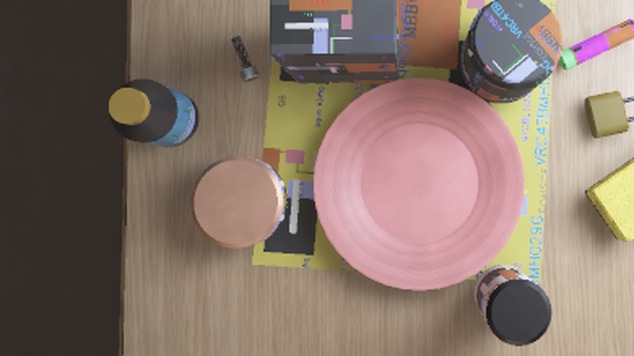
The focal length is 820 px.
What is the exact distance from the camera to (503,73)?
655 mm

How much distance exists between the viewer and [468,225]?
78.1 centimetres

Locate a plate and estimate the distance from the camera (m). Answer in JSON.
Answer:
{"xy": [418, 184], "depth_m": 0.790}

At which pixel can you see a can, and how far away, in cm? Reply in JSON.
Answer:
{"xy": [238, 202], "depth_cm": 77.9}

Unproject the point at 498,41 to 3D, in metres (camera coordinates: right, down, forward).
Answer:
(0.149, -0.112, 0.656)

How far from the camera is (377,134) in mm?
794

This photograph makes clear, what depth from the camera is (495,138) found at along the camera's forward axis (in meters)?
0.771

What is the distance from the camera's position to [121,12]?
1.469 m

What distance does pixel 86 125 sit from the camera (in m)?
1.332

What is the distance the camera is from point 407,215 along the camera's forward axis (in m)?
0.791

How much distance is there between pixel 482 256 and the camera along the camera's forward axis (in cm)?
76.8

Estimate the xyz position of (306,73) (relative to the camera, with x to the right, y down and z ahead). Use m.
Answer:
(-0.009, -0.094, 0.743)
